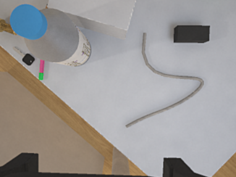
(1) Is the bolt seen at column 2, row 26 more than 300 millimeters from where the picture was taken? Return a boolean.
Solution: True
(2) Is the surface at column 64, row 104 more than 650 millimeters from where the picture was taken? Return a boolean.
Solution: True
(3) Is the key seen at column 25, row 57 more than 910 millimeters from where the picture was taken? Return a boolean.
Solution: False
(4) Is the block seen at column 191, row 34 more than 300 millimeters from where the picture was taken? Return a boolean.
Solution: True
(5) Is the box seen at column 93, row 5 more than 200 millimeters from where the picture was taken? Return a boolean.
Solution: True
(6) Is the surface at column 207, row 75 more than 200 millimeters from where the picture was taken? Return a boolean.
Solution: True
